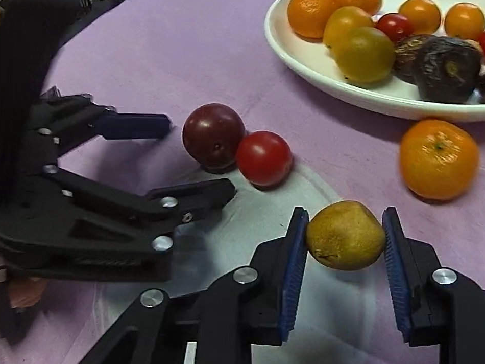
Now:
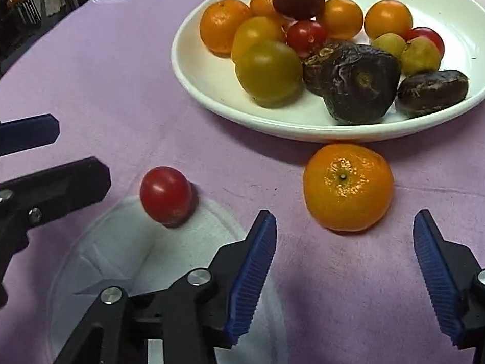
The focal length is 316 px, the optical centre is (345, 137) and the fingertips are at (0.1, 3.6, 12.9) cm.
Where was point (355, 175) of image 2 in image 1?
[450, 146]
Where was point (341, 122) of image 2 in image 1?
[430, 105]
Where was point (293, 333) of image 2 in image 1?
[381, 295]
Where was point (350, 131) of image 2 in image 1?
[446, 108]
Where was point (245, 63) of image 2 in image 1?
[343, 45]
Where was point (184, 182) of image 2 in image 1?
[285, 146]
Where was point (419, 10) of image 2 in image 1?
out of view
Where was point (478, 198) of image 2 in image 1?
out of view
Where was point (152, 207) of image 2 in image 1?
[249, 168]
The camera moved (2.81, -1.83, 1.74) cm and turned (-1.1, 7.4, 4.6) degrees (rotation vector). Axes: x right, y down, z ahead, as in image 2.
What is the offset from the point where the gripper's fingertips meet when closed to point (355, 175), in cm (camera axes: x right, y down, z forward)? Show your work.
Match in image 1: (450, 146)
Lens distortion: too large to triangulate
Depth by eye ≈ 13.9 cm
Right of the camera = (x − centre x) × depth / focal length = (355 − 345) × 13.9 / 316 = 0.4 cm
Down from the camera = (y − centre y) × depth / focal length = (175 − 137) × 13.9 / 316 = 1.7 cm
From the fingertips = (right, down, depth) − fingertips = (0.4, 1.7, 13.9) − (0.1, 3.6, 12.9) = (0.3, -1.9, 1.0) cm
Between the fingers? maybe
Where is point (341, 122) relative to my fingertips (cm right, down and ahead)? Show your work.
Match in image 1: (430, 105)
Lens distortion: small
With the camera's turn undone = (430, 105) rotated by (1.1, -7.4, -4.6) degrees = (385, 95)
Parallax in x = 385 − 341 = 44 px
Pixels from centre = 385 − 345 = 40 px
Depth = (focal length × move right − pixels from centre × move ahead) / parallax = (316 × 2.81 − 40 × 1.74) / 44 = (887.96 − 69.6) / 44 = 818.36 / 44 = 18.6 cm
Right of the camera = (x − centre x) × depth / focal length = (341 − 345) × 18.6 / 316 = -0.2 cm
Down from the camera = (y − centre y) × depth / focal length = (122 − 137) × 18.6 / 316 = -0.9 cm
From the fingertips = (right, down, depth) − fingertips = (-0.2, -0.9, 18.6) − (0.1, 3.6, 12.9) = (-0.3, -4.5, 5.7) cm
Between the fingers? no
